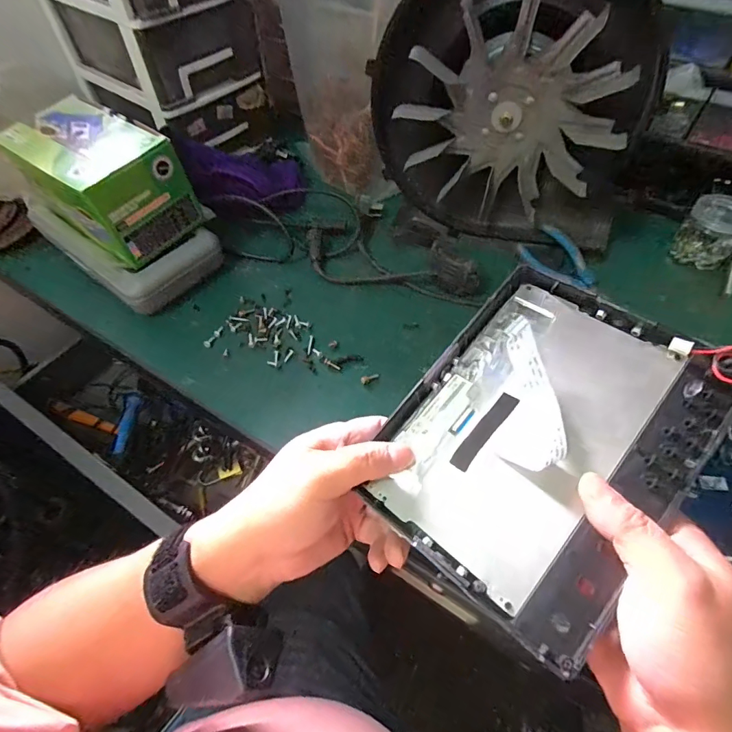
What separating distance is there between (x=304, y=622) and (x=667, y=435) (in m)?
0.479

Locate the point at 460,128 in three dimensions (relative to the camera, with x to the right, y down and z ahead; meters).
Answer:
(0.102, -0.255, 0.466)

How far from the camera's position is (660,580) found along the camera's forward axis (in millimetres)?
180

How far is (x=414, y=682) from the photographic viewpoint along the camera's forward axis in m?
0.520

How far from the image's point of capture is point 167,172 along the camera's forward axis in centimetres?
43.9

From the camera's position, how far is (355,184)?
623mm

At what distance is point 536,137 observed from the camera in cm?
45.2

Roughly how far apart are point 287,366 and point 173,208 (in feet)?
0.696

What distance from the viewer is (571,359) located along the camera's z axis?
26.1cm

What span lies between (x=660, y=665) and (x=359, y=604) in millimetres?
448

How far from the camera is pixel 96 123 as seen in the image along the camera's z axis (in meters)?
0.449

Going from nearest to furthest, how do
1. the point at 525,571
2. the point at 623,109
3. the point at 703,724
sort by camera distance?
the point at 703,724, the point at 525,571, the point at 623,109

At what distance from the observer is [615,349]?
260 mm

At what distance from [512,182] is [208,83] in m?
0.423

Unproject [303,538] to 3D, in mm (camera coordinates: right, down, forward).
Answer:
(-34, 94, 232)

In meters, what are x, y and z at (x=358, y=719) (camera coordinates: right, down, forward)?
(-0.007, 0.328, 0.397)

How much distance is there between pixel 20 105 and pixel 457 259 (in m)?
0.571

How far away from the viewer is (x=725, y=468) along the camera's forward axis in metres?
0.356

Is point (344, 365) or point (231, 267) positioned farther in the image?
point (231, 267)

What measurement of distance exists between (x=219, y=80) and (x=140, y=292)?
336 millimetres

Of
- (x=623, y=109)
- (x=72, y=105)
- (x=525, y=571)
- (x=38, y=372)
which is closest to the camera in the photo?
(x=525, y=571)

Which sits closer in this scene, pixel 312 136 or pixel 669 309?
pixel 669 309

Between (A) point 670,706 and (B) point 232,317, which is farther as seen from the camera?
(B) point 232,317
